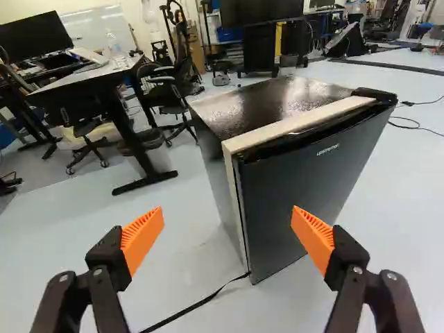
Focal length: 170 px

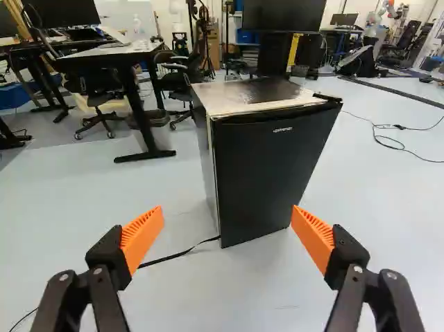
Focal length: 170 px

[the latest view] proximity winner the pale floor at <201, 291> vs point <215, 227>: The pale floor at <201, 291>.
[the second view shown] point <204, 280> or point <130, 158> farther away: Point <130, 158>.
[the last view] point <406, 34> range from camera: 206.6 inches.
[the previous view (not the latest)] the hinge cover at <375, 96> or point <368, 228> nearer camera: The hinge cover at <375, 96>.
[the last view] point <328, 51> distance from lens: 201.0 inches.
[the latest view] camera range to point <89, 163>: 61.9 inches.
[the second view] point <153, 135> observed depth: 59.0 inches.
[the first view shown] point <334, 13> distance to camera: 193.6 inches.
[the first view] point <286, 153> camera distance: 13.6 inches.
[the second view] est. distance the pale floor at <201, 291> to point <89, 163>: 62.5 inches.
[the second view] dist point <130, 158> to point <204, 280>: 51.5 inches.
